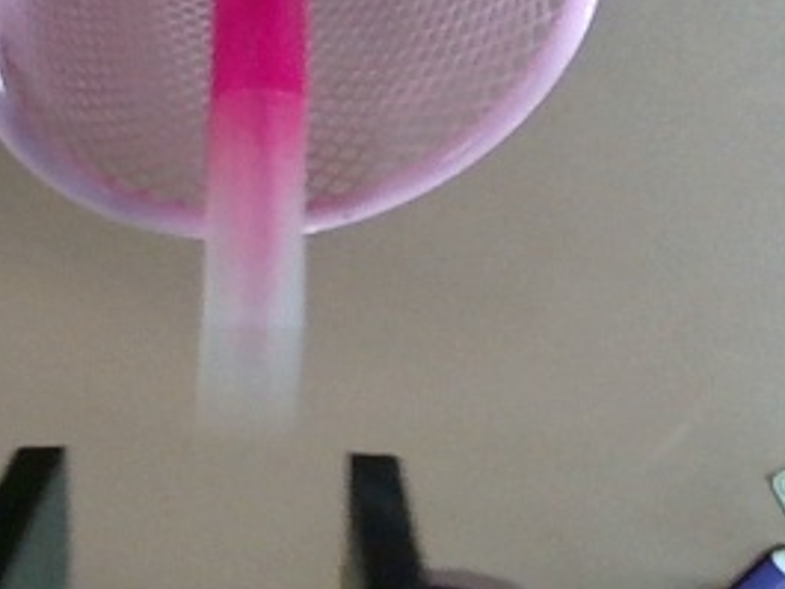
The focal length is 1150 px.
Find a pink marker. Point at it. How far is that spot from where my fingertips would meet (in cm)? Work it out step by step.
Where the fingertips would meet: at (203, 561), depth ≈ 16.4 cm
Pink marker: at (250, 291), depth ≈ 14.6 cm
Ahead = object depth − fingertip depth = 14.6 − 16.4 = -1.8 cm
Right of the fingertips ≈ 0.7 cm
Down from the fingertips ≈ -4.1 cm
Distance = √(ahead² + right² + down²) = √((-1.8)² + 0.7² + (-4.1)²) = 4.5 cm
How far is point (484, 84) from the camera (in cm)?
18.2
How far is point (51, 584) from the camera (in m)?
0.153
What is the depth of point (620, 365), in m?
0.430
